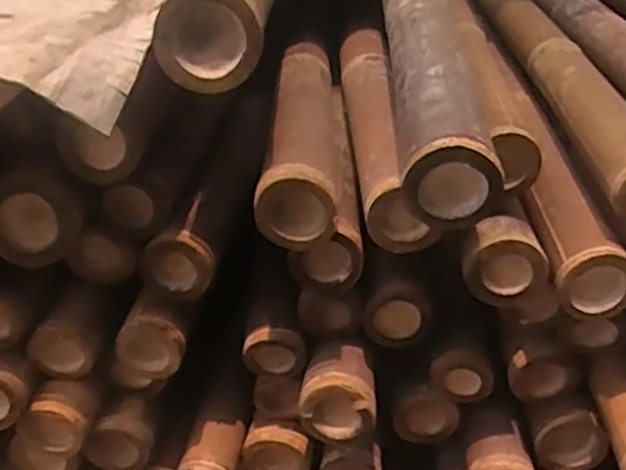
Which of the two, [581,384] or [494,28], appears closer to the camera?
[581,384]

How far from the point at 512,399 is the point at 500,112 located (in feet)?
1.143

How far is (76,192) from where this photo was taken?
68.7cm

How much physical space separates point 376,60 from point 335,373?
1.344 ft

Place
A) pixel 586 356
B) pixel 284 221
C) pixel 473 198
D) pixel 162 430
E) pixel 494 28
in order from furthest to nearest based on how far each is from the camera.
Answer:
pixel 494 28
pixel 162 430
pixel 586 356
pixel 284 221
pixel 473 198

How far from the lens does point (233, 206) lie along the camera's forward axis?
0.828 meters

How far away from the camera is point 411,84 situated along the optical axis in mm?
643

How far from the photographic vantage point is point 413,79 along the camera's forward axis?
25.55 inches

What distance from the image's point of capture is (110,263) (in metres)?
0.783

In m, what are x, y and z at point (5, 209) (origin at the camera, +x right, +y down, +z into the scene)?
(-0.289, -0.024, 0.655)

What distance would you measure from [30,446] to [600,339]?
0.667 m

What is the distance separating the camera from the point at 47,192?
0.682m

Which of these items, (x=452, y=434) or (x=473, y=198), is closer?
(x=473, y=198)

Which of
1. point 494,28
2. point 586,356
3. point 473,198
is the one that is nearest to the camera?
point 473,198

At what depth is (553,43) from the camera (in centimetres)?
87.5

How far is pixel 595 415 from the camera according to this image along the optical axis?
0.782 m

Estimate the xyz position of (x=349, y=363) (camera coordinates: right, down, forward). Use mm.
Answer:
(40, 139, 755)

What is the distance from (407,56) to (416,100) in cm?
10.2

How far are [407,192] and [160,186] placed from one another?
0.967ft

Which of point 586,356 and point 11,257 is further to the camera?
point 586,356

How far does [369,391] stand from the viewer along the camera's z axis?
72.8 cm

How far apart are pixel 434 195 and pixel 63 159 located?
35.1 centimetres

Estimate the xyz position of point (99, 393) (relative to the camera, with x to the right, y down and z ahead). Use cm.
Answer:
(-24.7, 18.3, 80.6)
